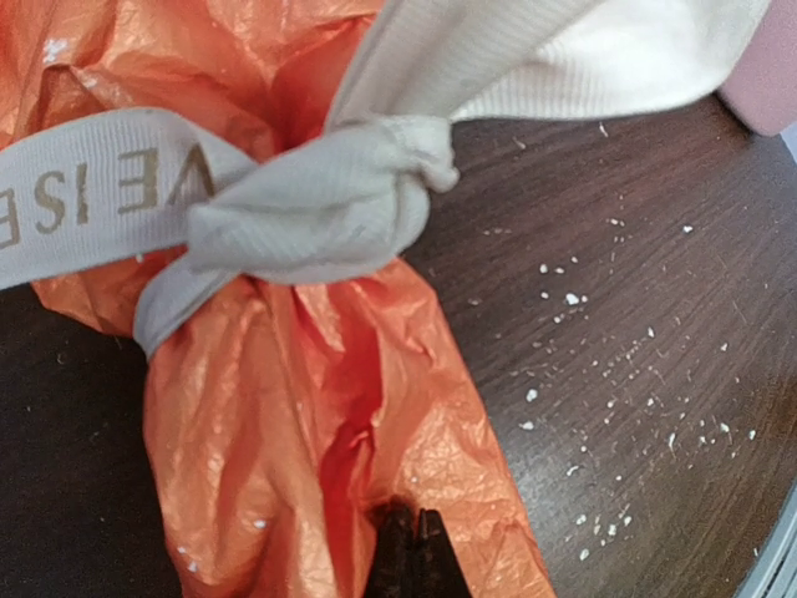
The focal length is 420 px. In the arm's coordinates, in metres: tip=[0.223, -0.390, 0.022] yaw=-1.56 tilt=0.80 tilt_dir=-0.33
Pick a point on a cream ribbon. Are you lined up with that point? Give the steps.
Cream ribbon: pixel (311, 206)
Going straight down, the gripper lands at: (397, 519)
Offset right in the picture: about -0.032 m
Offset up in the picture: about 0.050 m
Picture right, in the arm's axes = (cos(yaw), sin(yaw)) = (cos(-1.56), sin(-1.56)) = (0.011, -1.000)
Picture up, in the arm's axes = (-sin(yaw), cos(yaw)) = (1.000, 0.011)
Move = offset right * picture right + offset up * picture up = -0.032 * (0.011, -1.000) + 0.050 * (1.000, 0.011) = (0.050, 0.033) m
Target = tip + move = (0.223, -0.390) + (0.050, 0.033) = (0.273, -0.357) m
Length of the move = sqrt(0.050^2 + 0.033^2) = 0.060 m
Lined up (within 0.02 m)? 0.060 >= 0.02, so no
